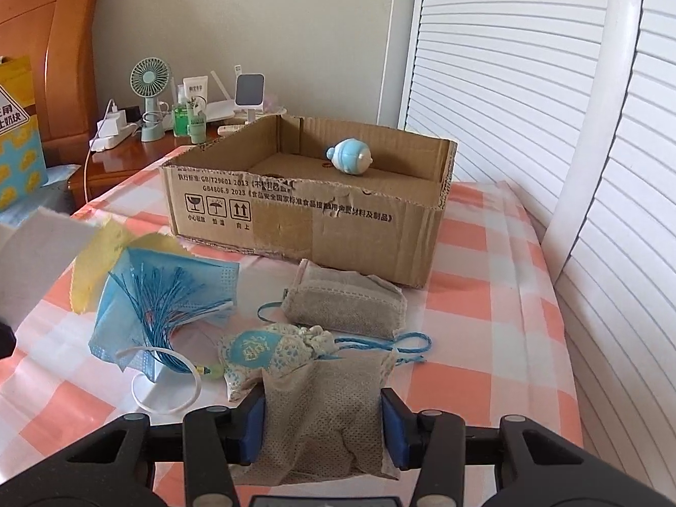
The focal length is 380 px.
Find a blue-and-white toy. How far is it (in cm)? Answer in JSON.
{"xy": [349, 157], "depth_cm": 42.6}
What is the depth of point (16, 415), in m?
0.182
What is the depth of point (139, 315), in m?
0.211
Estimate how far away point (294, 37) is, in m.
0.825
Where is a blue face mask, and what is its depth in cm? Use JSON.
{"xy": [159, 308], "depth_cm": 22.3}
